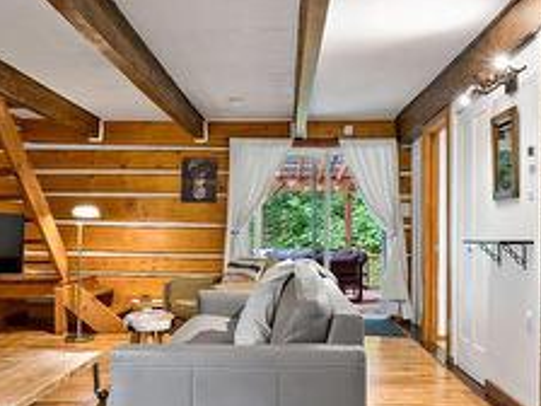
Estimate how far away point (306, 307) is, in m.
2.863
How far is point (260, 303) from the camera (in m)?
3.170
